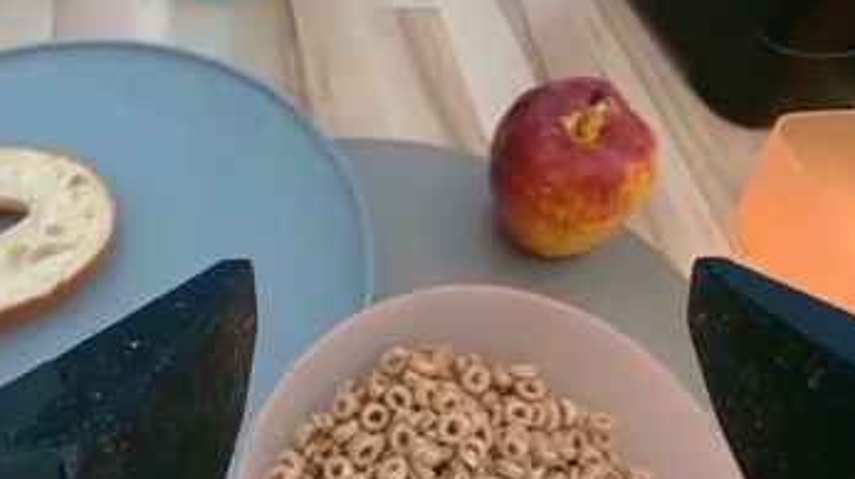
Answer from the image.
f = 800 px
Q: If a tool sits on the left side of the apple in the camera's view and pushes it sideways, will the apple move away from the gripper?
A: yes
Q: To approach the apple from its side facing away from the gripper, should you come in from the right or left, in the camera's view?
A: right
